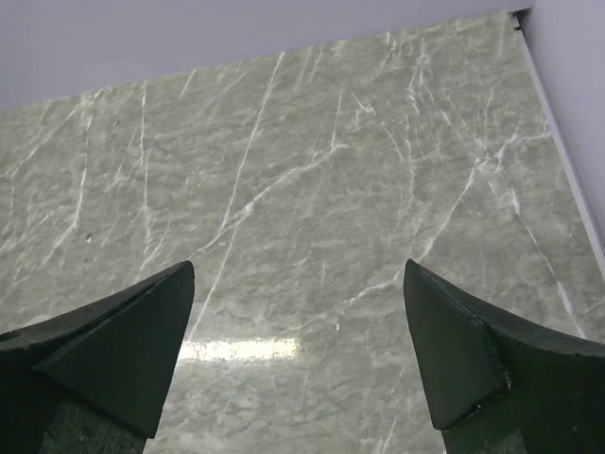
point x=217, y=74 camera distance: 23.1 inches
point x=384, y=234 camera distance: 16.5 inches
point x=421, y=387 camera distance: 13.7 inches
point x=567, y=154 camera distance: 16.2 inches
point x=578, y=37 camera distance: 16.1 inches
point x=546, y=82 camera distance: 18.7 inches
